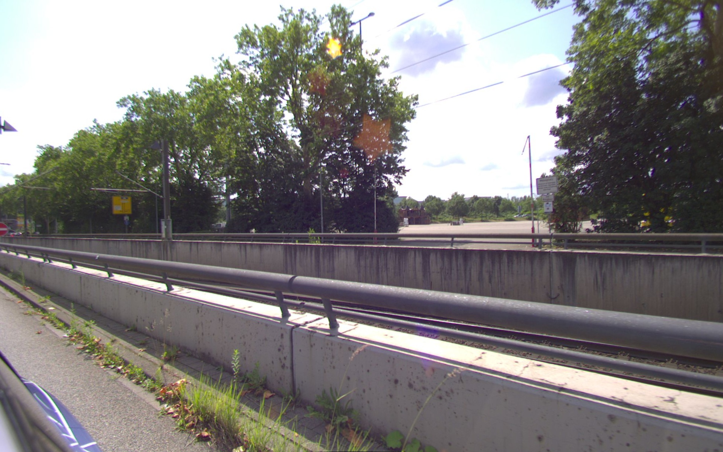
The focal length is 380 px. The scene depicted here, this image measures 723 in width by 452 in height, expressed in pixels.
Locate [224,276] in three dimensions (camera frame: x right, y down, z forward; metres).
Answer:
(-6.46, 2.50, 18.55)

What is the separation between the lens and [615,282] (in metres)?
8.07

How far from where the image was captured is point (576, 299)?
855cm

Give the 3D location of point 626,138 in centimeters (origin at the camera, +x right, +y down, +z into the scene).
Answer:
(1127, -349, 1563)

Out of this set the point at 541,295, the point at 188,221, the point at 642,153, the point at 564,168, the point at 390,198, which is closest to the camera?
the point at 541,295

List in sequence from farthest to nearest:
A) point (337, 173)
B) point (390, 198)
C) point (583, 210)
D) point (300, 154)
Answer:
point (300, 154), point (390, 198), point (337, 173), point (583, 210)

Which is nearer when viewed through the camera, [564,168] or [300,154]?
[564,168]

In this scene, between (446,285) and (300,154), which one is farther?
(300,154)

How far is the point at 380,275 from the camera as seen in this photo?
12.2 metres

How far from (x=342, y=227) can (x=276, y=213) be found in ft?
26.9

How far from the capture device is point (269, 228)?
33478 mm

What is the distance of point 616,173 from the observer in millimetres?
17204

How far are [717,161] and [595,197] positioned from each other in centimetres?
422

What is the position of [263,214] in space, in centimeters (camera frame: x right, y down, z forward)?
(-874, -93, 3530)

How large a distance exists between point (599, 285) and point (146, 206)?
61.2m

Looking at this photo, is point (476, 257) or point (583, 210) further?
point (583, 210)

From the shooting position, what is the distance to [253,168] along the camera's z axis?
3512cm

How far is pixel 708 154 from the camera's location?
15823 mm

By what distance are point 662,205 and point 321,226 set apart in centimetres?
2006

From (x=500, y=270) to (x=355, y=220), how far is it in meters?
17.7

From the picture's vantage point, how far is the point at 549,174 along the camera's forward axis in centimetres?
1966

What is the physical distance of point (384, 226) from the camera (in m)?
26.9

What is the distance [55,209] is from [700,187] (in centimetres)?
9842
